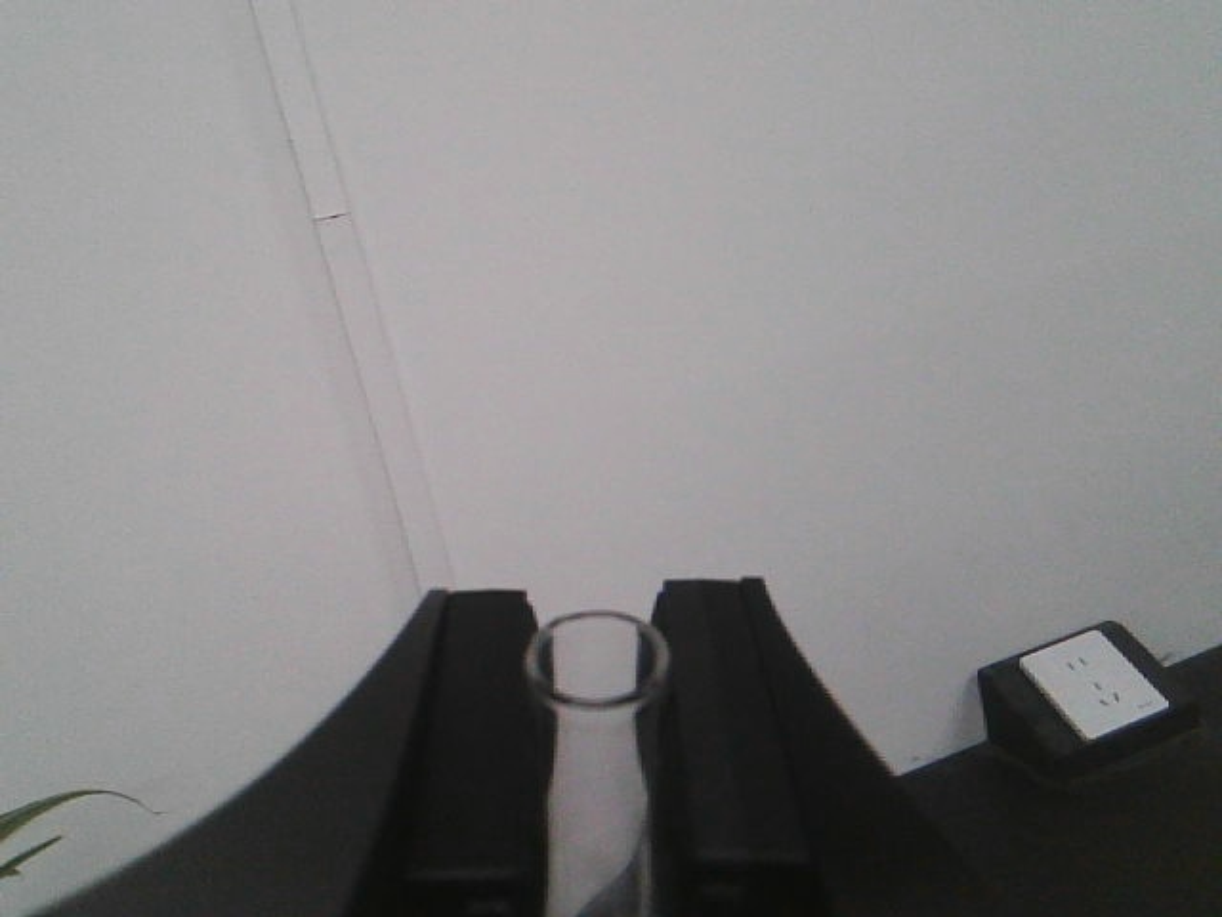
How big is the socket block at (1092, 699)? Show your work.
Actual size ≈ 15.9 cm
Endpoints: (990, 738), (1167, 672)
Apparent size = sqrt((1167 - 990)^2 + (738 - 672)^2) = 189 px
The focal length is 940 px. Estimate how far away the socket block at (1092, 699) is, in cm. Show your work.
Depth = focal length * actual size / apparent size = 940 * 15.9 / 189 = 79.1 cm
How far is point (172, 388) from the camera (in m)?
0.660
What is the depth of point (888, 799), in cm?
7.9
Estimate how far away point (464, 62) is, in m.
0.693
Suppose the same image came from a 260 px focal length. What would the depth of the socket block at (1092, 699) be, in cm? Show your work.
Depth = focal length * actual size / apparent size = 260 * 15.9 / 189 = 21.9 cm
